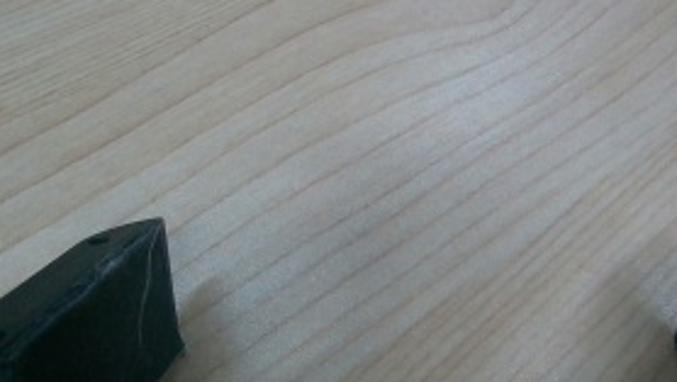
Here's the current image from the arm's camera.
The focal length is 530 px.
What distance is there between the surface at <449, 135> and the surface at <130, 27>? 8 centimeters
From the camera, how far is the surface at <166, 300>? 8 centimeters
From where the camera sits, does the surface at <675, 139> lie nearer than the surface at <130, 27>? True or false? True
